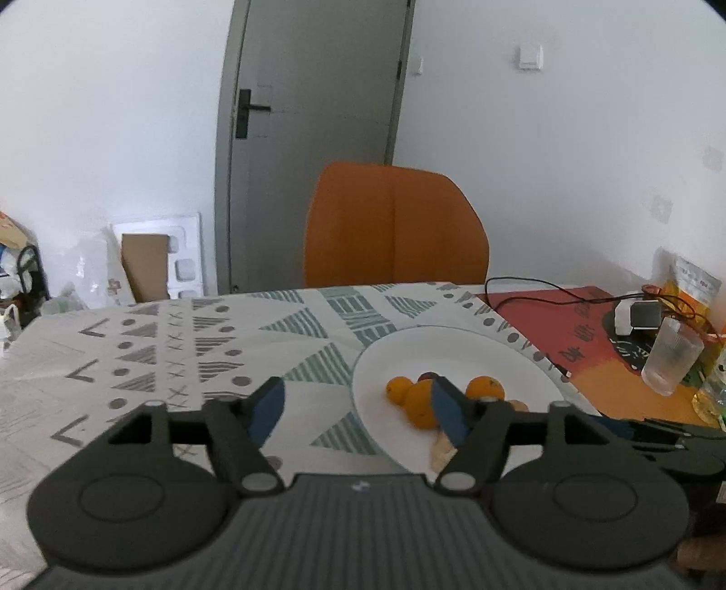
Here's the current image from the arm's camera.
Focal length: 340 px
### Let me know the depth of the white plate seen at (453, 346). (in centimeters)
36.2 centimetres

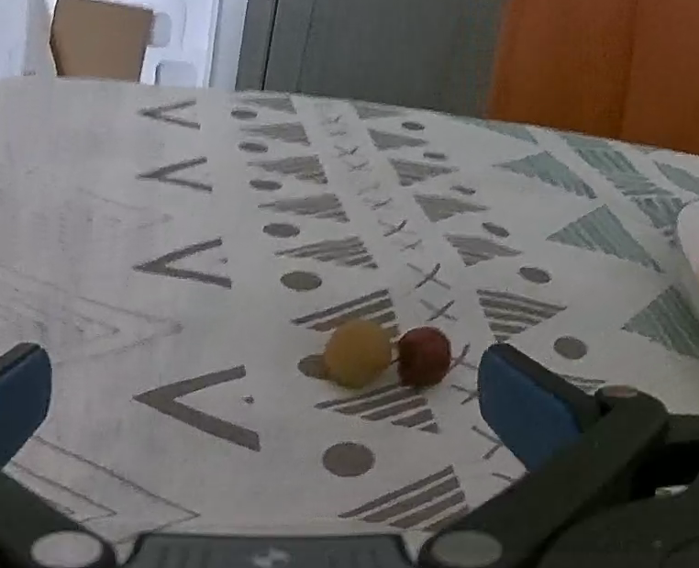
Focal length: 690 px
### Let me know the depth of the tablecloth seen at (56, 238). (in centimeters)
30.7 centimetres

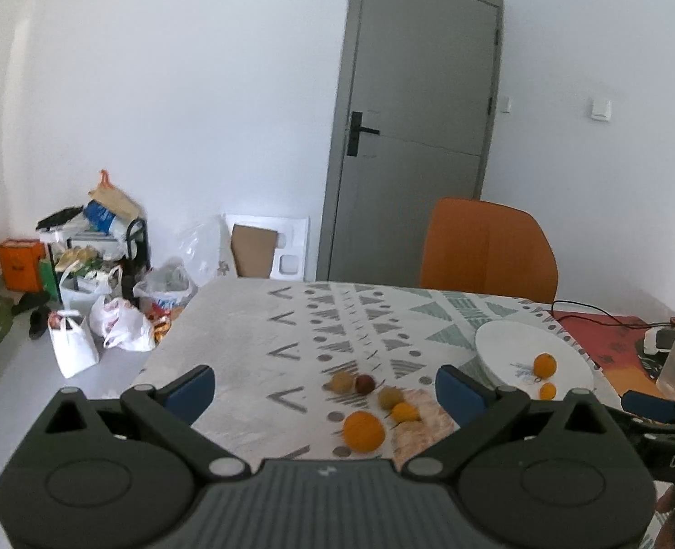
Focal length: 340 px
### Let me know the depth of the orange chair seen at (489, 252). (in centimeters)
95.2 centimetres

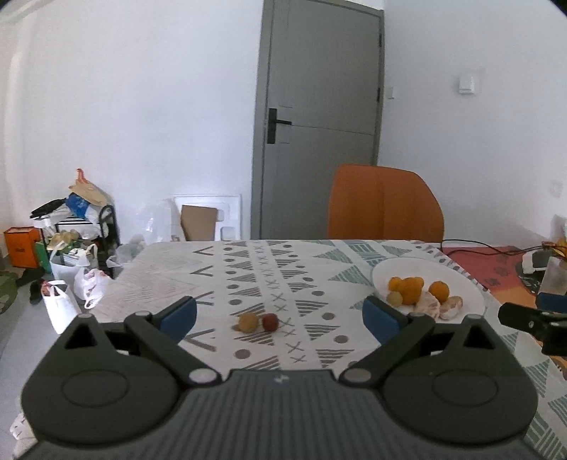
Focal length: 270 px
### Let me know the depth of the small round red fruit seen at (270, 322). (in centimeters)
32.9 centimetres

